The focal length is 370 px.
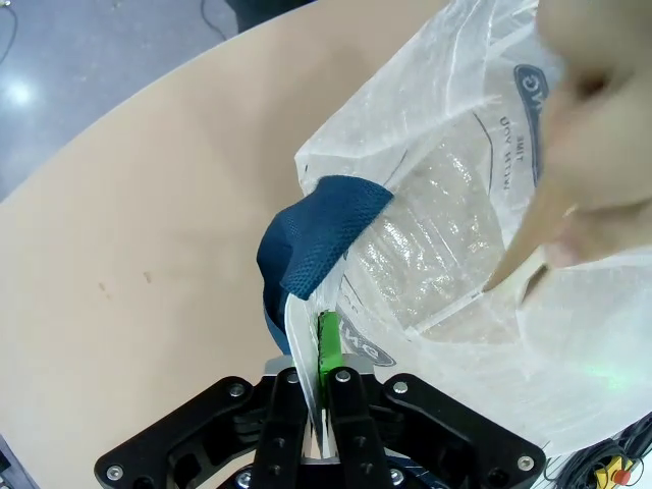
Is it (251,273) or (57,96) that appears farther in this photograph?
(57,96)

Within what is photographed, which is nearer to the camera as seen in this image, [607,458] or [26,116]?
[607,458]

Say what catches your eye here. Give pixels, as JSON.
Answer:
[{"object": "navy strap", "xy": [317, 246]}]

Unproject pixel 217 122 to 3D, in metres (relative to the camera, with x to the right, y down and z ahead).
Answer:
(-0.112, -0.144, 0.384)

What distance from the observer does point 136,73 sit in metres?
1.205

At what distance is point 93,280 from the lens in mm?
364

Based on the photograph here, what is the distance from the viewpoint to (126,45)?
1.195 meters

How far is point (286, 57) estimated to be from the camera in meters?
0.393

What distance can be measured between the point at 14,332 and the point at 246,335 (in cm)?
30.6

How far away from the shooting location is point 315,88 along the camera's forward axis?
15.58 inches

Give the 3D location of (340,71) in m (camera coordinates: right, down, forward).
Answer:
(0.027, -0.211, 0.396)

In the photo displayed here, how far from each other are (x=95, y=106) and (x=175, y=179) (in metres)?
1.184

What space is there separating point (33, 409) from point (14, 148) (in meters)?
1.346

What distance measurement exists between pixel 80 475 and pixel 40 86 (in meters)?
1.530

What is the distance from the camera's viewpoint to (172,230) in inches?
14.86

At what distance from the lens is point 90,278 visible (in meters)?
0.364

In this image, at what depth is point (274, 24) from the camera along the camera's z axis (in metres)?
0.393

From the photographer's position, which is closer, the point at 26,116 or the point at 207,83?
the point at 207,83
